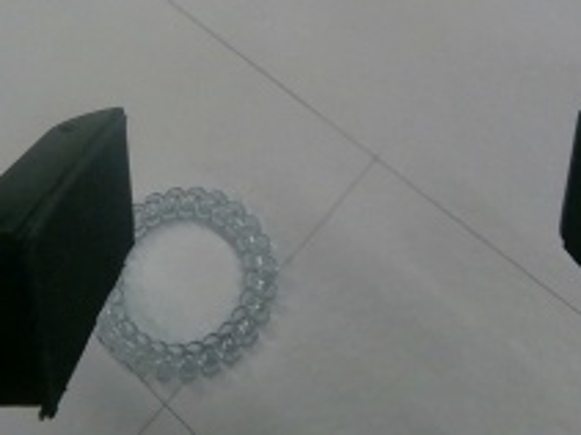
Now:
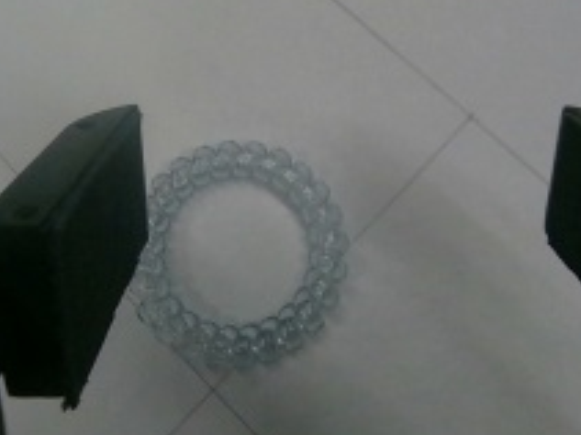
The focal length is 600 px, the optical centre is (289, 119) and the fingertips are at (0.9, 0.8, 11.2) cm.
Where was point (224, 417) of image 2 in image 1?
[175, 427]
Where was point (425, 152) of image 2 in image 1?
[340, 189]
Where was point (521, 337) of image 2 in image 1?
[429, 341]
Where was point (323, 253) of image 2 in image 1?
[256, 276]
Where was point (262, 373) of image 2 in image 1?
[207, 384]
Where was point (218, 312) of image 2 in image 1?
[167, 333]
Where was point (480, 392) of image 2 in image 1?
[396, 390]
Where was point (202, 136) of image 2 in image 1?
[153, 185]
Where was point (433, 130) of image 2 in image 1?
[346, 171]
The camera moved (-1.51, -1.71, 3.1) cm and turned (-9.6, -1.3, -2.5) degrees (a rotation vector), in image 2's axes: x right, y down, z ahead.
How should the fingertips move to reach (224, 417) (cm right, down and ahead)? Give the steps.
In image 1: (175, 427)
Lens distortion: small
Without the rotation = (175, 427) rotated by (9.6, 1.3, 2.5) degrees = (186, 304)
Parallax in y = 304 - 417 = -113 px
Pixels from centre = 304 - 119 = 185 px
Depth = (focal length * move down - pixels from centre * move ahead) / parallax = (600 * (-1.71) - 185 * 3.1) / (-113) = (-1026 - 573.5) / (-113) = -1599.5 / (-113) = 14.2 cm
Right of the camera = (x - centre x) * depth / focal length = (224 - 289) * 14.2 / 600 = -1.5 cm
Down from the camera = (y - centre y) * depth / focal length = (417 - 119) * 14.2 / 600 = 7.1 cm
Offset = (right, down, depth) - fingertips = (-1.5, 7.1, 14.2) - (0.9, 0.8, 11.2) = (-2.4, 6.3, 3.0) cm
Between the fingers? no
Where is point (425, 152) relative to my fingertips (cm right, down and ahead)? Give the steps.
In image 1: (340, 189)
Lens distortion: small
Without the rotation = (340, 189) rotated by (9.6, 1.3, 2.5) degrees = (353, 91)
Parallax in x = 353 - 425 = -72 px
Pixels from centre = 353 - 289 = 64 px
Depth = (focal length * move right - pixels from centre * move ahead) / parallax = (600 * (-1.51) - 64 * 3.1) / (-72) = (-906 - 198.4) / (-72) = -1104.4 / (-72) = 15.3 cm
Right of the camera = (x - centre x) * depth / focal length = (425 - 289) * 15.3 / 600 = 3.5 cm
Down from the camera = (y - centre y) * depth / focal length = (152 - 119) * 15.3 / 600 = 0.8 cm
Offset = (right, down, depth) - fingertips = (3.5, 0.8, 15.3) - (0.9, 0.8, 11.2) = (2.6, 0.0, 4.1) cm
Between the fingers? no
